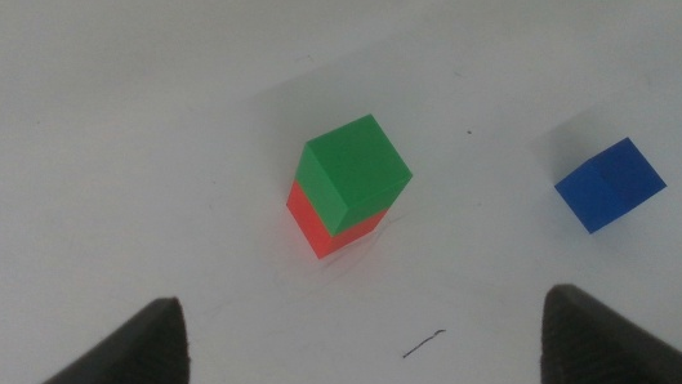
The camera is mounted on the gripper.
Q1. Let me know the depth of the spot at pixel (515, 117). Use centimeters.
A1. 52.9 cm

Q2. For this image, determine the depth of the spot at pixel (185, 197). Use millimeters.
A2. 433 mm

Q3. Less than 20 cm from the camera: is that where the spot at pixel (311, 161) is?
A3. no

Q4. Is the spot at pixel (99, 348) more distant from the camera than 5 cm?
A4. yes

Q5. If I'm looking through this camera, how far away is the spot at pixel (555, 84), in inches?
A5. 21.9 in

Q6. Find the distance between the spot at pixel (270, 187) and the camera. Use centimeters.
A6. 45.0 cm

